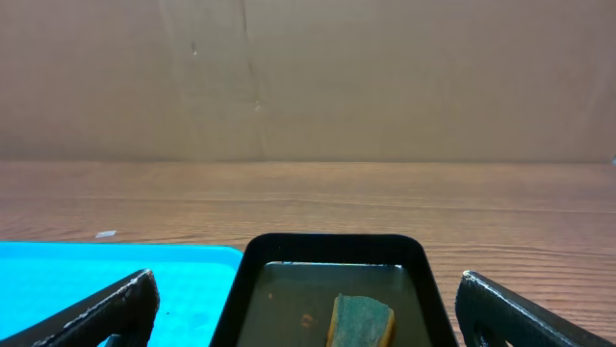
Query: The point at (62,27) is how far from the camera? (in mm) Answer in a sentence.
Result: The point at (62,27) is at a depth of 582 mm.
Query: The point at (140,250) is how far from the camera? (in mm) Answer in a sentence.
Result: The point at (140,250) is at a depth of 396 mm.
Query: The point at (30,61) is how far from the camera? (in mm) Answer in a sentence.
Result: The point at (30,61) is at a depth of 623 mm.
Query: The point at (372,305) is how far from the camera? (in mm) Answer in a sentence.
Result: The point at (372,305) is at a depth of 274 mm.
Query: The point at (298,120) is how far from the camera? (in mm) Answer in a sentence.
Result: The point at (298,120) is at a depth of 617 mm.
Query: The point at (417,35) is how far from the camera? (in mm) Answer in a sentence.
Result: The point at (417,35) is at a depth of 522 mm.
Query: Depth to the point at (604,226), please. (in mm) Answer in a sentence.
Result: Relative to the camera, the point at (604,226) sits at a depth of 409 mm.
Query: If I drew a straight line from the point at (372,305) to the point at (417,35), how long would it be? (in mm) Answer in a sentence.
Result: In the real scene, the point at (372,305) and the point at (417,35) are separated by 446 mm, point to point.
